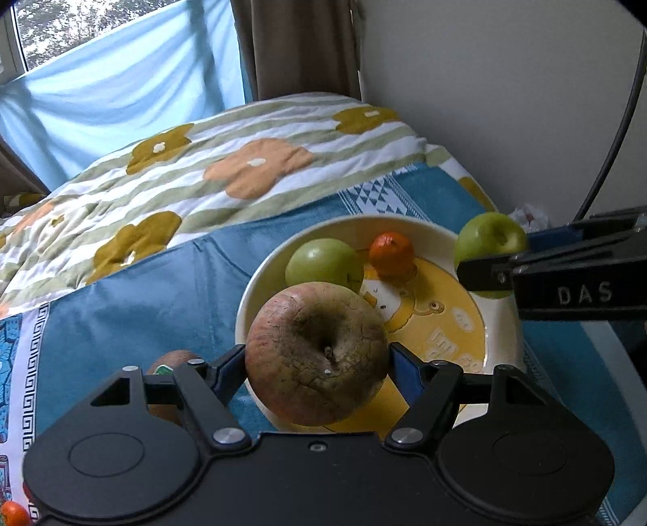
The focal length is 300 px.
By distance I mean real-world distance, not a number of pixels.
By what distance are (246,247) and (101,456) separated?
0.263 metres

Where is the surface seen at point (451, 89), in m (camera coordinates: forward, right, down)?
(0.749, 0.422, -0.611)

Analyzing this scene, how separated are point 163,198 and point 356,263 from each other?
67.1 centimetres

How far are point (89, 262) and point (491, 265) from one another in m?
0.820

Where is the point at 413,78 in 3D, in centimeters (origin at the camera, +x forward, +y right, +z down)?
(88.1, 34.5, -74.1)

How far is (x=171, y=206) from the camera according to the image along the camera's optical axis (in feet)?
2.193

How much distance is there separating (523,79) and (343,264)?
758 mm

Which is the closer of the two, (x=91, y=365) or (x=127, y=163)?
(x=91, y=365)

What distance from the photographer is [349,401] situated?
0.116 meters

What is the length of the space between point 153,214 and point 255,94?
91.1 cm

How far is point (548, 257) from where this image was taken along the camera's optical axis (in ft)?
0.303

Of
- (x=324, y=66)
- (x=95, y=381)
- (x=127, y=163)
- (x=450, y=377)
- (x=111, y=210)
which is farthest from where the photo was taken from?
(x=324, y=66)

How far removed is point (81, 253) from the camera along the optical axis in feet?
2.065

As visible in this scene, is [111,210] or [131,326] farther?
[111,210]

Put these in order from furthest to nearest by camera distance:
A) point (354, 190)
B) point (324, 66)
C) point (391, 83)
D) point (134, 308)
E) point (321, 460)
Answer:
1. point (324, 66)
2. point (391, 83)
3. point (354, 190)
4. point (134, 308)
5. point (321, 460)

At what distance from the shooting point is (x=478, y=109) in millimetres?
696

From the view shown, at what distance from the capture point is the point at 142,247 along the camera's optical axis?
1.969ft

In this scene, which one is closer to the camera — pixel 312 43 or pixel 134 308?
pixel 134 308

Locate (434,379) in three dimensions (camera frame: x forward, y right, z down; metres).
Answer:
(0.089, 0.038, 0.032)

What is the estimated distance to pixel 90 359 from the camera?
22.3 cm

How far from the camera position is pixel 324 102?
102.2 centimetres

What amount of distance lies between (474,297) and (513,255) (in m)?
0.108

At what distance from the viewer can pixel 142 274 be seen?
285mm
